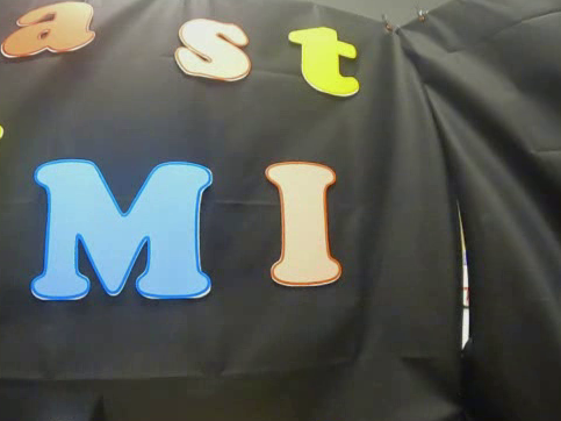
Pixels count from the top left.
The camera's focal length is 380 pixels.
camera range to the spot at pixel (373, 301): 77.1 cm
camera range to the spot at pixel (14, 104): 62.5 cm
camera range to the spot at pixel (286, 19): 92.9 cm
camera range to the spot at pixel (505, 415): 56.6 cm
camera range to the spot at pixel (270, 99): 81.9 cm
camera range to the spot at pixel (479, 325): 69.5 cm
